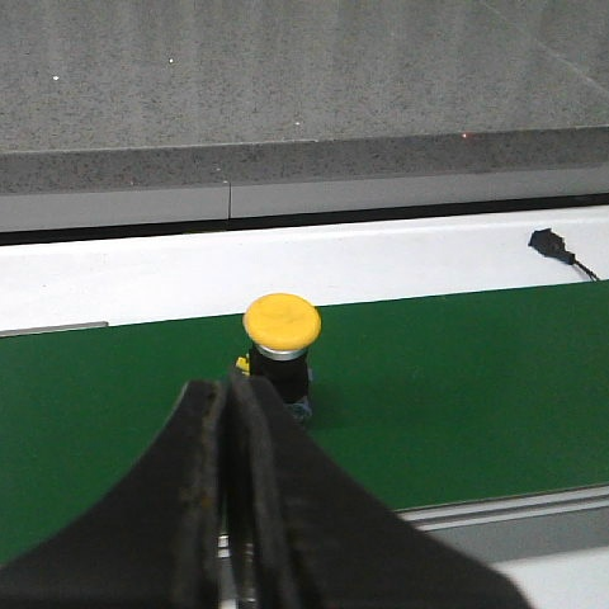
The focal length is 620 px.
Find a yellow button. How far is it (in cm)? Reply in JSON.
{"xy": [282, 322], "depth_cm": 29.8}
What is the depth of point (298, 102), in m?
0.602
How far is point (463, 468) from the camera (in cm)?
32.8
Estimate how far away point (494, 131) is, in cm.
55.9
